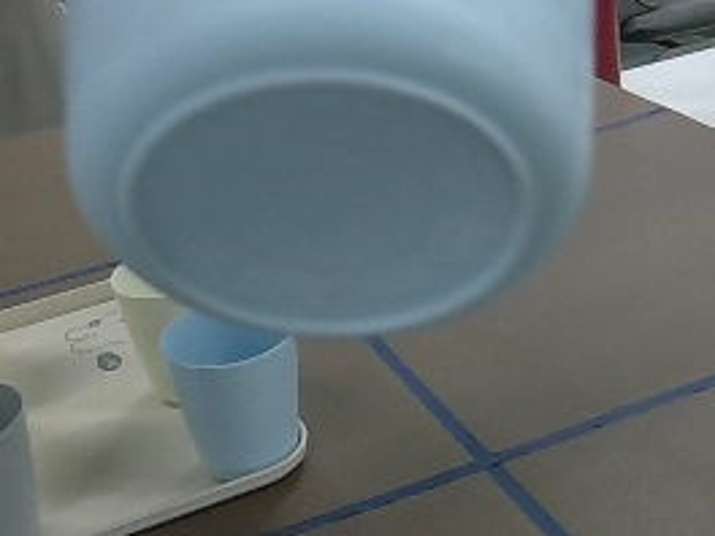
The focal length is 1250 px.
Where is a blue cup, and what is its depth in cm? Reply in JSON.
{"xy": [234, 372], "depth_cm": 67.2}
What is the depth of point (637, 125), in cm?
113.6
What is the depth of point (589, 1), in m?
0.182
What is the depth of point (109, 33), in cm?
16.5
